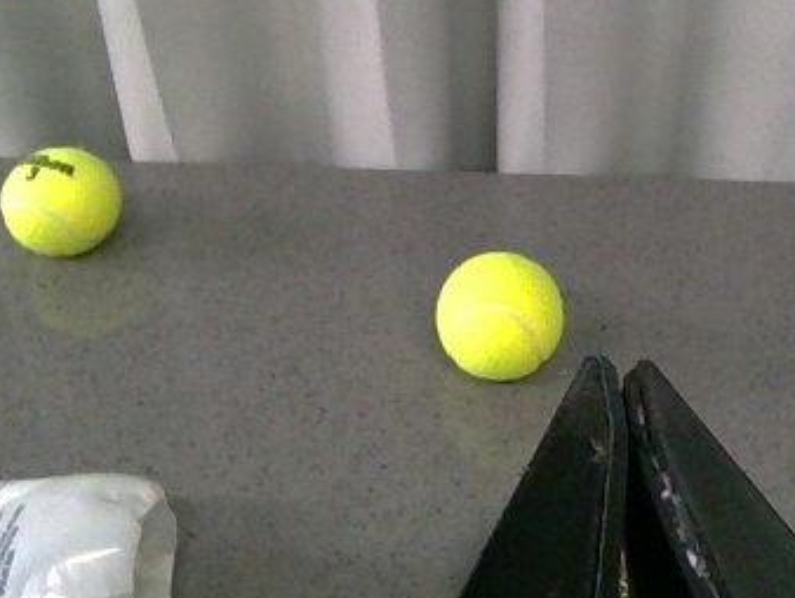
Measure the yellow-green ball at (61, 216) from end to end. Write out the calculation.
Real size: about 6.7 cm
Edges: (61, 149), (61, 255)
Size in the image = 255 - 149 = 106 px
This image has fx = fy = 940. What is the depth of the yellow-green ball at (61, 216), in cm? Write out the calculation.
Distance = focal length * real size / size in the image = 940 * 6.7 / 106 = 59.4 cm
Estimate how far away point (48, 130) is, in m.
0.75
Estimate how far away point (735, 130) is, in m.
0.69
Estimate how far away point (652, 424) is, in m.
0.09
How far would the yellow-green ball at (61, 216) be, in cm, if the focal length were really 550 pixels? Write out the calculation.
Distance = focal length * real size / size in the image = 550 * 6.7 / 106 = 34.8 cm
